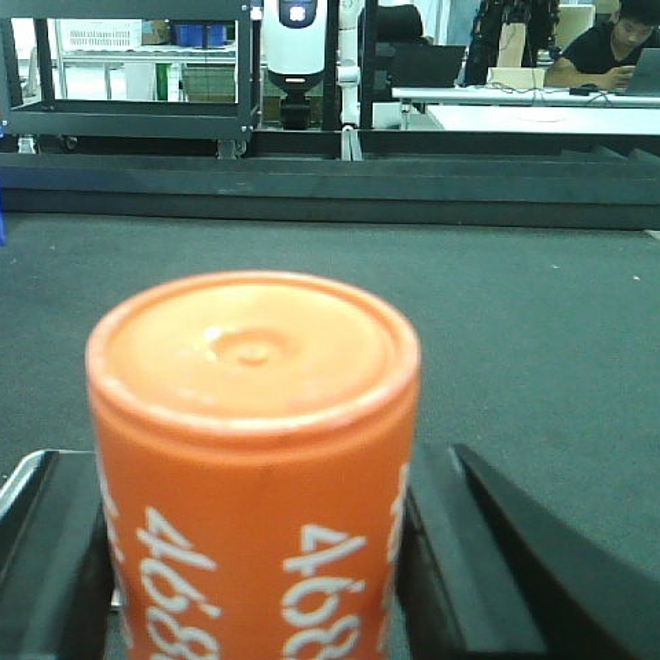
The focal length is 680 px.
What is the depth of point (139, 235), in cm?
104.6
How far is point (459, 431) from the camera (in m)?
0.57
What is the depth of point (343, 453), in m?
0.07
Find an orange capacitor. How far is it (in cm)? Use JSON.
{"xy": [253, 392], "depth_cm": 7.9}
